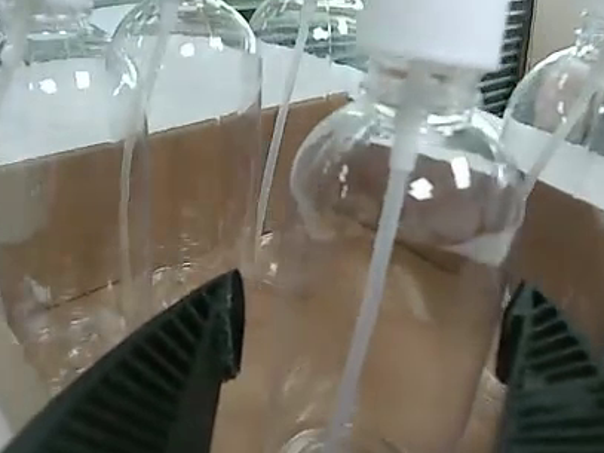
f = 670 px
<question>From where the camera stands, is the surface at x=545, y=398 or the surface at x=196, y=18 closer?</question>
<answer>the surface at x=545, y=398</answer>
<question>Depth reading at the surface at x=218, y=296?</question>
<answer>123 mm</answer>
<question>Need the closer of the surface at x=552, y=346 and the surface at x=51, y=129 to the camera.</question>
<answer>the surface at x=552, y=346</answer>
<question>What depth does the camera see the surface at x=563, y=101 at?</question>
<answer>160 mm</answer>
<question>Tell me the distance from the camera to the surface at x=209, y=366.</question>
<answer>113 mm</answer>
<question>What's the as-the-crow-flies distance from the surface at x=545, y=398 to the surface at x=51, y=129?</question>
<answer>105 mm</answer>
